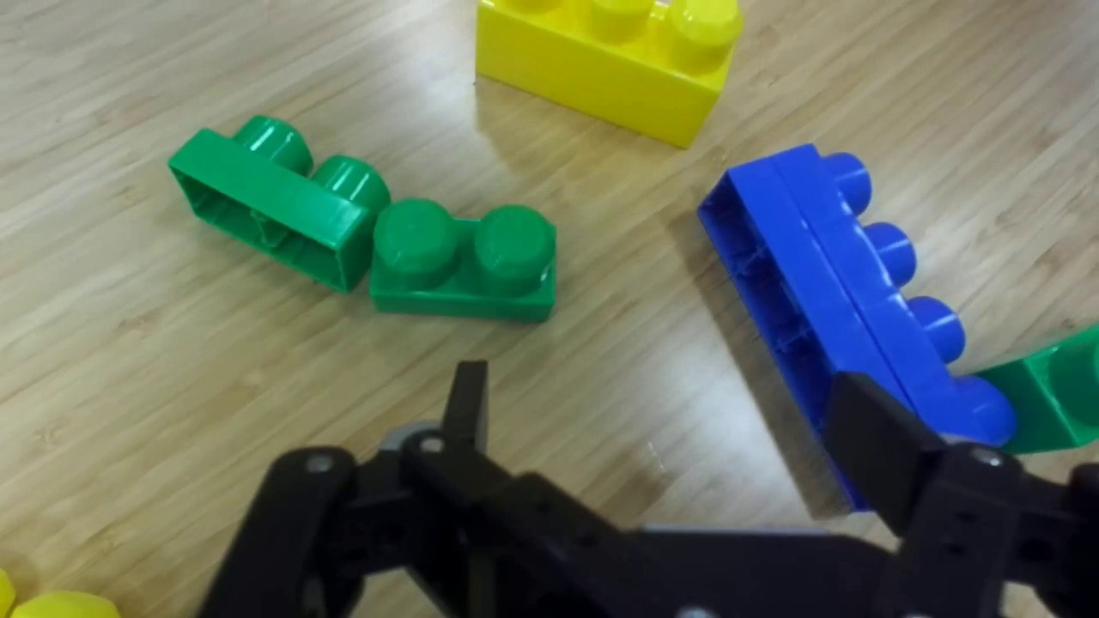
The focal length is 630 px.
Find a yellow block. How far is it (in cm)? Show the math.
Position in the image: (623, 58)
Opposite edges: (480, 73), (726, 73)
Size in pixels = 726 − 480 = 246 px
Actual size ≈ 9.7 cm
Distance from the camera = focal length × actual size / size in pixels = 630 × 9.7 / 246 = 24.8 cm
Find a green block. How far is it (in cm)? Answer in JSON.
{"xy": [303, 217], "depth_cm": 19.7}
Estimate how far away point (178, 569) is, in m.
0.19
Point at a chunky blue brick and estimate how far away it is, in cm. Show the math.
Position in the image: (818, 340)
Opposite edges: (756, 321), (836, 276)
Size in pixels = √((836 − 756)² + (321 − 276)²) = 92 px
Actual size ≈ 3.2 cm
Distance from the camera = focal length × actual size / size in pixels = 630 × 3.2 / 92 = 21.9 cm
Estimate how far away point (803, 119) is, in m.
0.27
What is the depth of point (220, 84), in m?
0.24
